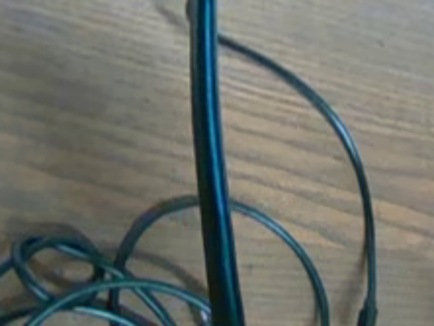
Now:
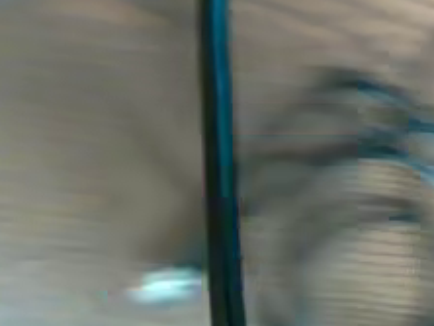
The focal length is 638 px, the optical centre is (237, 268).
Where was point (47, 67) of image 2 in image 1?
out of view
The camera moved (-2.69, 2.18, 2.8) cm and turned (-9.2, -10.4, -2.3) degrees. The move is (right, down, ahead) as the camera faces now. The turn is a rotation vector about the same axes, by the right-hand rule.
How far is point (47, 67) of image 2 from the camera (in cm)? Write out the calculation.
Same point in image 1: out of view, so can't triangulate
Depth by eye: about 25.5 cm
